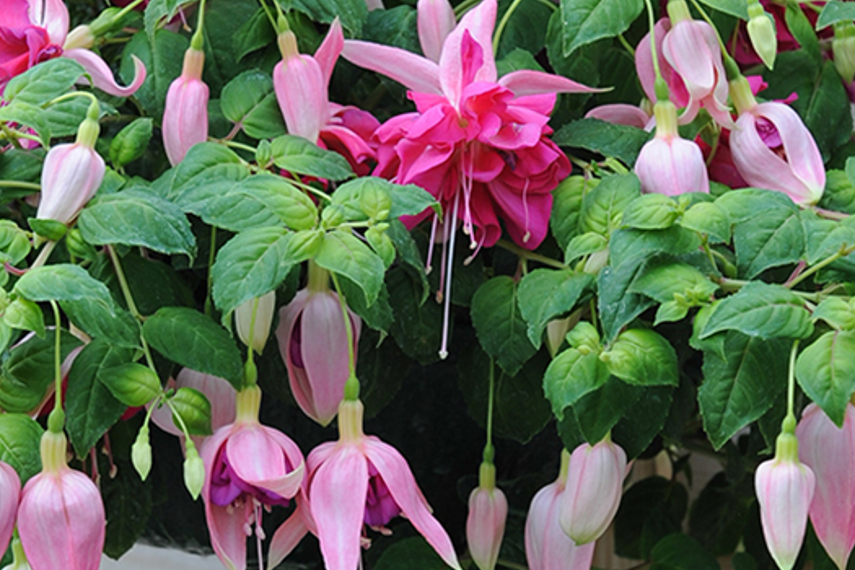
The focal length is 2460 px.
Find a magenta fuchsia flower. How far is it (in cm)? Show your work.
Location: (473, 132)
Edge pixels: (417, 54), (534, 246)
Size in pixels = √((534 − 417)² + (246 − 54)²) = 225 px
Physical size ≈ 7.2 cm
Distance = focal length × physical size ÷ size in pixels = 2460 × 7.2 ÷ 225 = 78.7 cm
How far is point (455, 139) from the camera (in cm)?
78.1
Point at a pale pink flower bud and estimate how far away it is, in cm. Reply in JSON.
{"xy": [62, 528], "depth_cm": 75.0}
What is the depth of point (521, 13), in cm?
89.8
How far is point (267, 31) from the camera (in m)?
0.835
